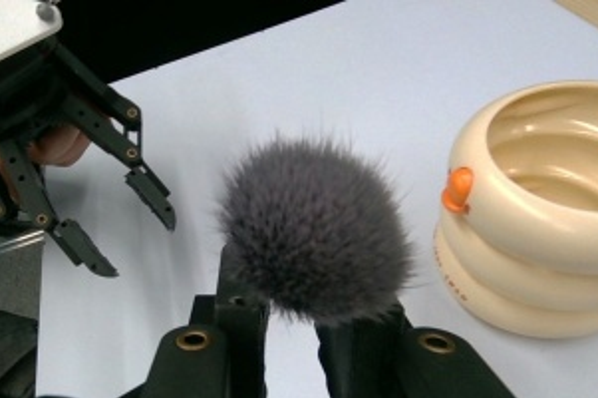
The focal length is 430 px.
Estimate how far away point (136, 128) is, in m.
0.25
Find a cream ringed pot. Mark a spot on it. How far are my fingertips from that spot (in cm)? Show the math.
Where the fingertips would meet: pixel (279, 263), depth: about 11.2 cm
Cream ringed pot: pixel (563, 209), depth: about 16.7 cm
Ahead = object depth - fingertip depth = 16.7 - 11.2 = 5.5 cm
Right of the fingertips: about 11.5 cm
Down from the fingertips: about -1.8 cm
Straight-line distance = sqrt(ahead^2 + right^2 + down^2) = sqrt(5.5^2 + 11.5^2 + (-1.8)^2) = 12.9 cm
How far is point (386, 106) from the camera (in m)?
0.37
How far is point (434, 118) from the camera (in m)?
0.35
